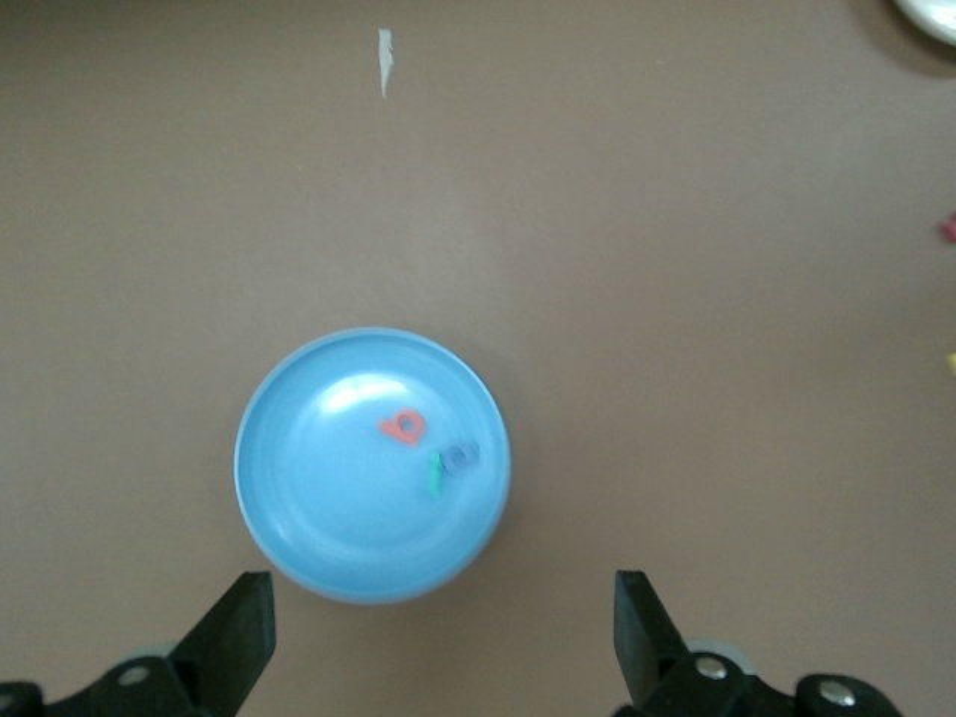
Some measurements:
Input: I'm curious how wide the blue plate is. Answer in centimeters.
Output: 19.8
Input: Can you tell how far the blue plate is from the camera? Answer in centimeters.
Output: 44.3
